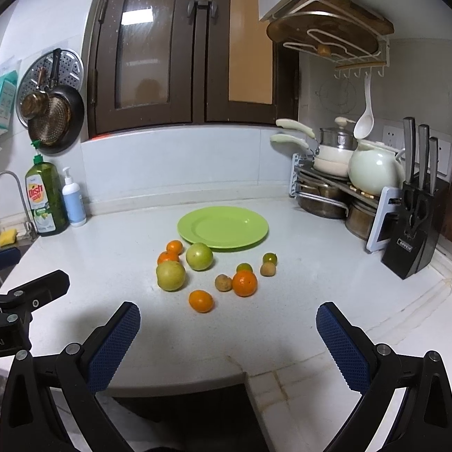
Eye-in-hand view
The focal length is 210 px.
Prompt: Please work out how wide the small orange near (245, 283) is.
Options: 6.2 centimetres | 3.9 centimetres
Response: 3.9 centimetres

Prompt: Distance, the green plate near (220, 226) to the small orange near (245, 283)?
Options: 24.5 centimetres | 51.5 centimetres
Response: 24.5 centimetres

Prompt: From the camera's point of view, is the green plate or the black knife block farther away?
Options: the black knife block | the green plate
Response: the green plate

